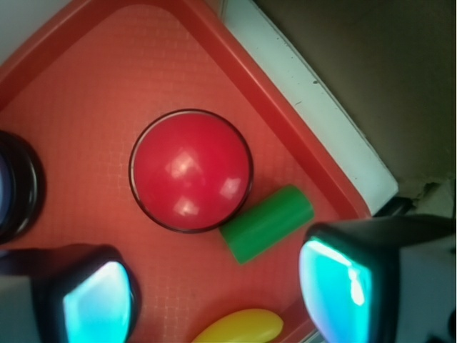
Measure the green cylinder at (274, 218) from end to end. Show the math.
Actual size: about 6.3 cm
Opposite edges: (229, 247), (307, 198)
Size in pixels = sqrt((307 - 229)^2 + (247 - 198)^2) = 92 px
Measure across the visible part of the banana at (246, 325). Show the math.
Actual size: about 5.7 cm
Opposite edges: (208, 325), (283, 325)
Size in pixels = 283 - 208 = 75 px
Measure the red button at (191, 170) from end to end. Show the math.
Actual size: about 7.8 cm
Opposite edges: (130, 170), (252, 170)
Size in pixels = 252 - 130 = 122 px
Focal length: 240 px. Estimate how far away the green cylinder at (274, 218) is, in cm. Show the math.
Distance from the camera = focal length * actual size / size in pixels = 240 * 6.3 / 92 = 16.4 cm
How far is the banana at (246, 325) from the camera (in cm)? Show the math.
Distance from the camera = focal length * actual size / size in pixels = 240 * 5.7 / 75 = 18.2 cm
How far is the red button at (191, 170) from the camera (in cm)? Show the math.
Distance from the camera = focal length * actual size / size in pixels = 240 * 7.8 / 122 = 15.3 cm
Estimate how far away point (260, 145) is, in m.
0.185
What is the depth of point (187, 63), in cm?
18.0
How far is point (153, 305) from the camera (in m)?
0.181
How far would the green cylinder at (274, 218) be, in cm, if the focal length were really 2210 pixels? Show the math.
Distance from the camera = focal length * actual size / size in pixels = 2210 * 6.3 / 92 = 151.3 cm
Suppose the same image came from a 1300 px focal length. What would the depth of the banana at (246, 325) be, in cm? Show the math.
Distance from the camera = focal length * actual size / size in pixels = 1300 * 5.7 / 75 = 98.8 cm
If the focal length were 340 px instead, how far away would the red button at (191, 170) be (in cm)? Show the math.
Distance from the camera = focal length * actual size / size in pixels = 340 * 7.8 / 122 = 21.7 cm
